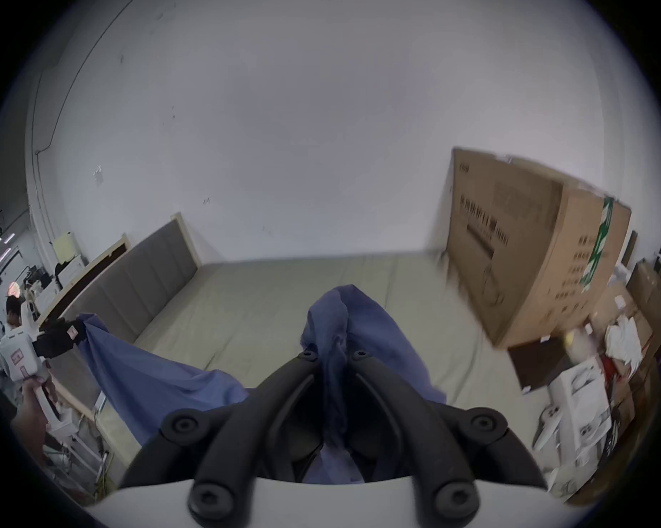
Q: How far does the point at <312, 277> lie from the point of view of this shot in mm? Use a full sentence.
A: The range from the camera to the point at <312, 277> is 900 mm.
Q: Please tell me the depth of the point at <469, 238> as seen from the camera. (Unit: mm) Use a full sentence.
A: In camera coordinates, the point at <469, 238> has a depth of 672 mm.
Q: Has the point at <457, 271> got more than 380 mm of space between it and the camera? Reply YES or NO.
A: YES
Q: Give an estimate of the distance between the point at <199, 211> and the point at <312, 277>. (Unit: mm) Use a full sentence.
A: The distance separating the point at <199, 211> and the point at <312, 277> is roughly 793 mm.
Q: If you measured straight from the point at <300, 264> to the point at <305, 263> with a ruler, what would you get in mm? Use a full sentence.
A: The real-world distance between the point at <300, 264> and the point at <305, 263> is approximately 28 mm.
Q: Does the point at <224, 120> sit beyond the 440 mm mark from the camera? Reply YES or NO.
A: YES
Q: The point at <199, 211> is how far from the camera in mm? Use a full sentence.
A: In camera coordinates, the point at <199, 211> has a depth of 1015 mm.
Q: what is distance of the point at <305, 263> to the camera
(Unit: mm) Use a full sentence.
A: The point at <305, 263> lies at roughly 1012 mm from the camera.
